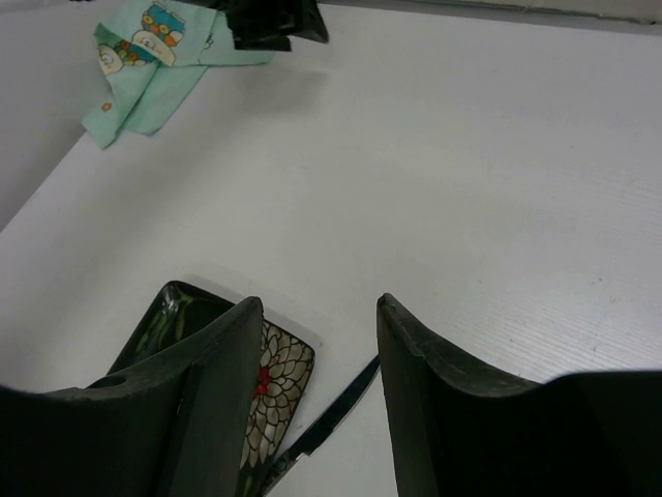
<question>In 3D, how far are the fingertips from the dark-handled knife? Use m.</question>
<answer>0.236 metres.</answer>
